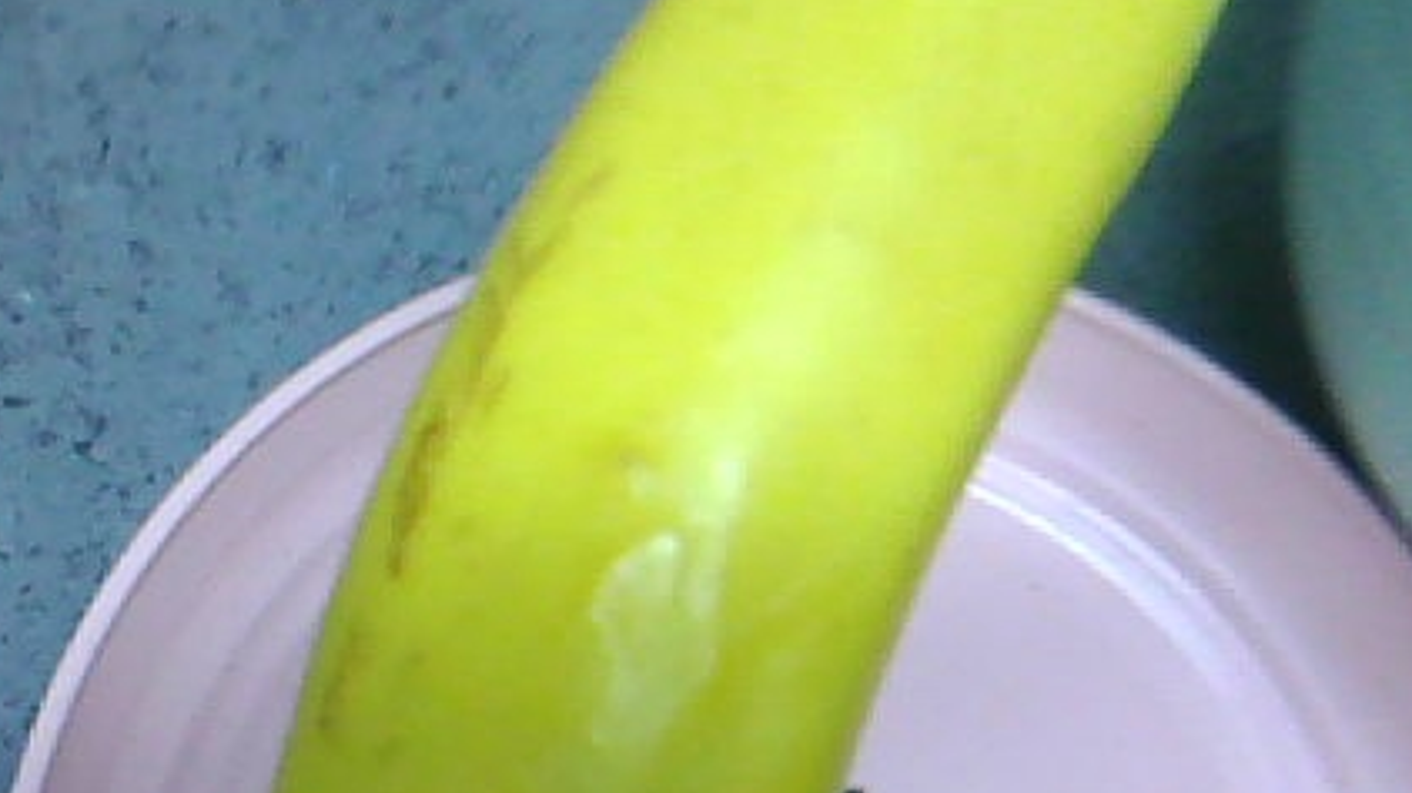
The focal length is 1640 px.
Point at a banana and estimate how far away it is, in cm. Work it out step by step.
Location: (697, 426)
Endpoints: (357, 538), (864, 712)
Size in pixels = sqrt((864 - 357)^2 + (712 - 538)^2) = 536 px
Physical size: about 3.5 cm
Distance from the camera = focal length * physical size / size in pixels = 1640 * 3.5 / 536 = 10.7 cm
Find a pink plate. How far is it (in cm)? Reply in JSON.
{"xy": [1196, 761], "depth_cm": 23.1}
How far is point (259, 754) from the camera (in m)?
0.22
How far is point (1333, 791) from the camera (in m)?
0.23
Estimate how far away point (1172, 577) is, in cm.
23.6
